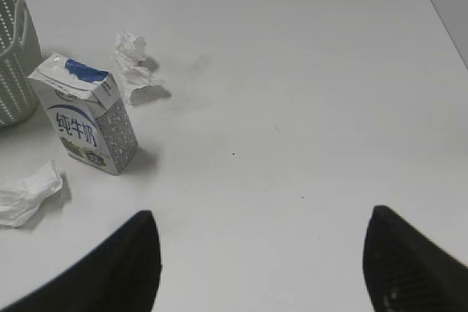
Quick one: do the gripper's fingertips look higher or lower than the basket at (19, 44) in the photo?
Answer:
Lower.
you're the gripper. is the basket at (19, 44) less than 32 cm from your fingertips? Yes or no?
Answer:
No.
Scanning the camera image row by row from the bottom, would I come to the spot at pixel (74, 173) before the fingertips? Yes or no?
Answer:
No.
